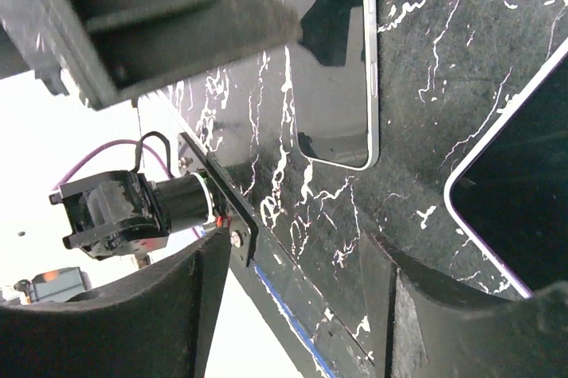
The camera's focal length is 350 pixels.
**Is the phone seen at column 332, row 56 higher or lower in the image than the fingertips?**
higher

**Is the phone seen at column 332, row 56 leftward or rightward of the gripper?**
right

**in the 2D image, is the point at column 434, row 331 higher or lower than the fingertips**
lower

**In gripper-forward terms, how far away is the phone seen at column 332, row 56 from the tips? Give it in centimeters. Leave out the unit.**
11.5

